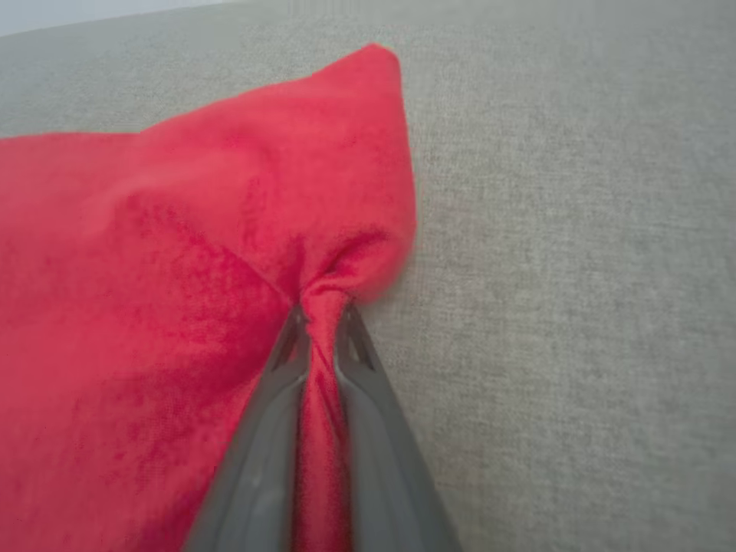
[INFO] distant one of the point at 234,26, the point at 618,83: the point at 234,26
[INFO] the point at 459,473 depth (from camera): 8.5cm
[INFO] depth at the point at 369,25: 22.5cm
